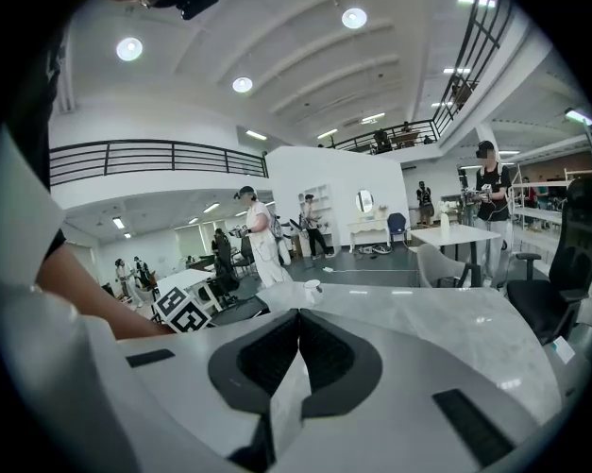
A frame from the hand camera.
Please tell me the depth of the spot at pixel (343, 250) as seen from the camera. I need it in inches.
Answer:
148.6 inches
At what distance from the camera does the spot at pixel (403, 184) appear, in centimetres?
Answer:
284.3 centimetres
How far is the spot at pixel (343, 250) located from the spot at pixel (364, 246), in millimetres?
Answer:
590 millimetres
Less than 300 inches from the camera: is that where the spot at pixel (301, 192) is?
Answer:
Yes
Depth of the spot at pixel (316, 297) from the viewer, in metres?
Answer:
0.571 metres
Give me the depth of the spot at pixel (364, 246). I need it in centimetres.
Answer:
351.9 centimetres
